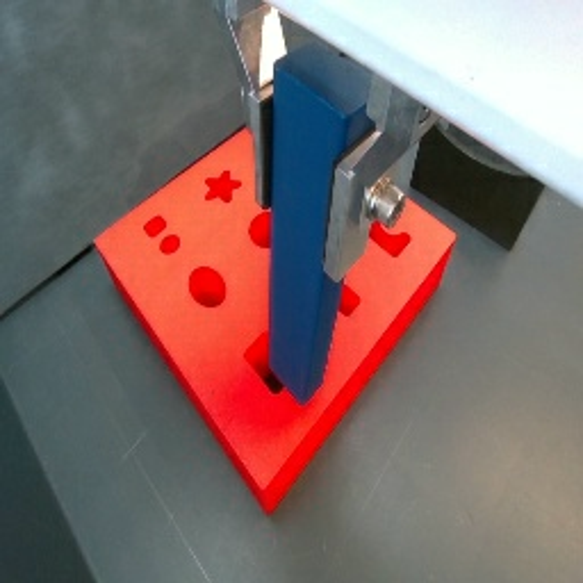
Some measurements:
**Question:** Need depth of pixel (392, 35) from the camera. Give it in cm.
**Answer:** 7.2

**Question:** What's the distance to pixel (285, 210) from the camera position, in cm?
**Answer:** 15.5

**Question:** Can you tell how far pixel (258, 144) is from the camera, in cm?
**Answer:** 14.4

